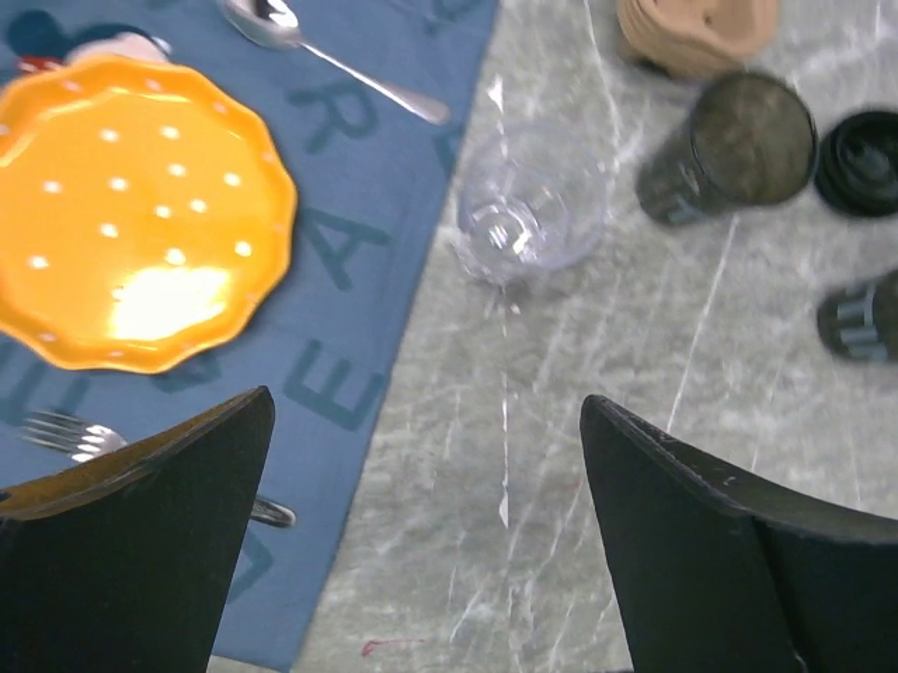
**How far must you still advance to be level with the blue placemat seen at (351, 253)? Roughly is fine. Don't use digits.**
two hundred one millimetres

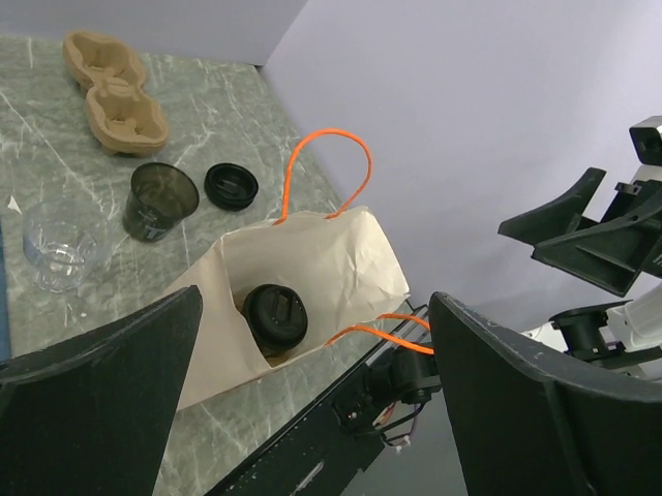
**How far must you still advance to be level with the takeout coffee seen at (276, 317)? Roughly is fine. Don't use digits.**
one hundred seventy-three millimetres

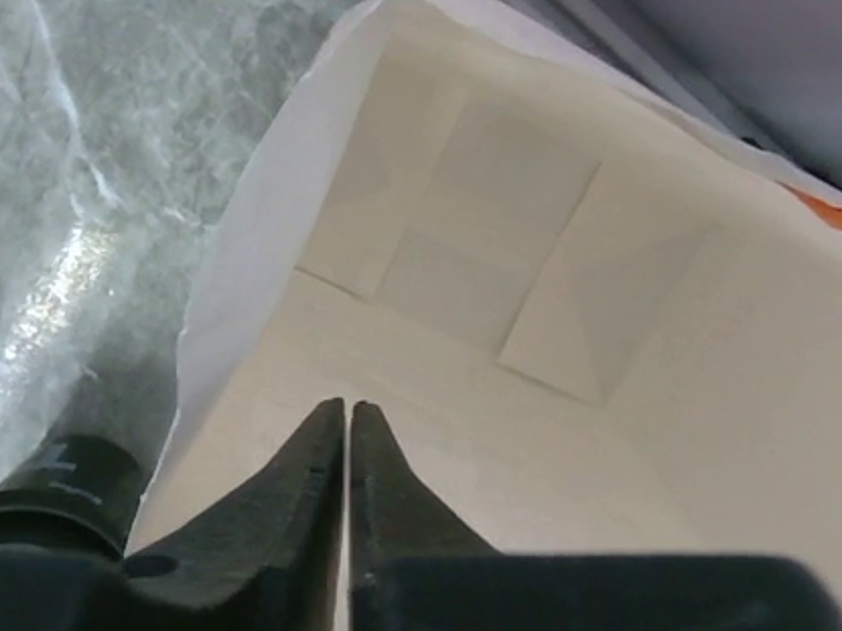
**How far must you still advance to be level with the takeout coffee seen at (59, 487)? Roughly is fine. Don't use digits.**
seventy-five millimetres

